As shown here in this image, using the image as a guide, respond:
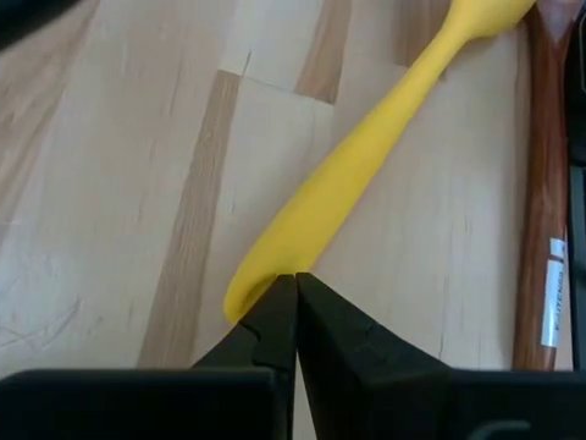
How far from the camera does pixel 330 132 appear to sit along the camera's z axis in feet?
0.461

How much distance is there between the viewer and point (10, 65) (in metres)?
0.115

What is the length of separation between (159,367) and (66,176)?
0.202 ft

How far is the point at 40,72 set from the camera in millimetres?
117

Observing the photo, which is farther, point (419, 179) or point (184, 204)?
point (419, 179)

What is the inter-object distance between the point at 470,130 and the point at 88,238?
0.465ft

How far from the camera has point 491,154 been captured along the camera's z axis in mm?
158

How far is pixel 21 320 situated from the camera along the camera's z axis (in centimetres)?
9.9

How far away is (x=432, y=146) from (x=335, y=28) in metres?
0.058

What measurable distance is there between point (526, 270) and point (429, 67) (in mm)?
78

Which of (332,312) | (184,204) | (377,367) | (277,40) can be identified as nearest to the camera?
(377,367)

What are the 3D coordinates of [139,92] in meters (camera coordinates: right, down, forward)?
(-0.050, -0.041, 0.125)

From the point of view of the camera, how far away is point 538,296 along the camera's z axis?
0.459 ft

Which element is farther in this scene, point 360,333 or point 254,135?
point 254,135

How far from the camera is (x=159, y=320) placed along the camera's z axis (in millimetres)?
109

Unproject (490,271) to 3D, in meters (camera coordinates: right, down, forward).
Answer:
(0.068, 0.018, 0.144)

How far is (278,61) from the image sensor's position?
14.2cm

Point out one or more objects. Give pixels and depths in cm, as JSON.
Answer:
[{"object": "yellow handle", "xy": [355, 183], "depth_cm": 12.8}]
